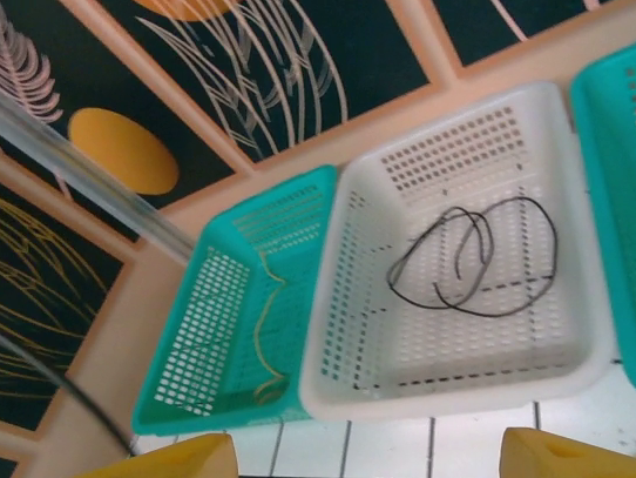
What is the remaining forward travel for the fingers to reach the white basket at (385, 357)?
around 354 mm
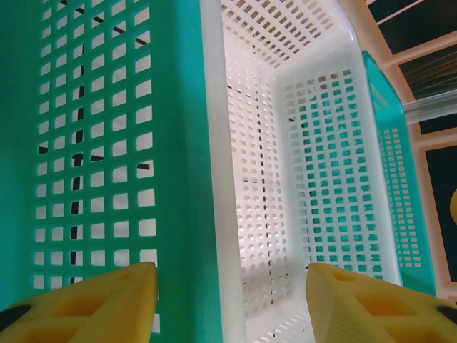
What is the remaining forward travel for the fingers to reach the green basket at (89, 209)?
around 37 mm
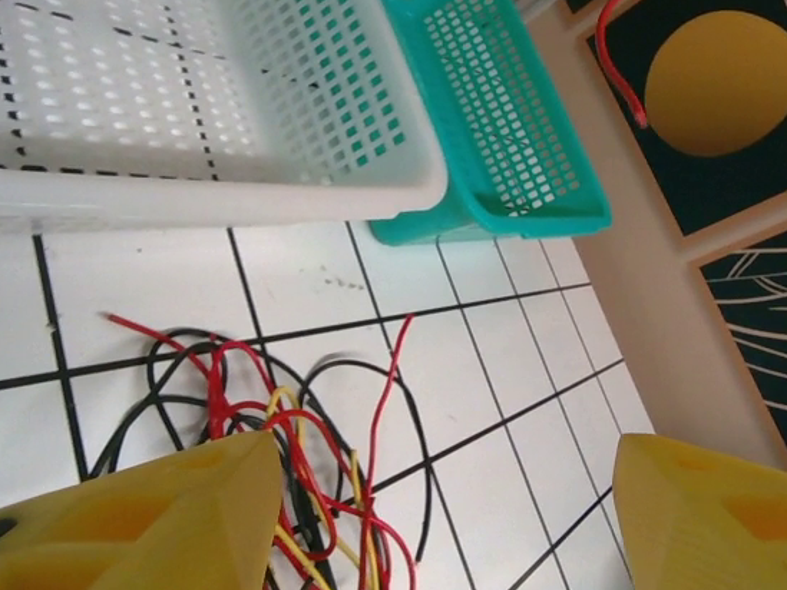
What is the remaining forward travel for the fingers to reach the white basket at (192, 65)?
around 305 mm
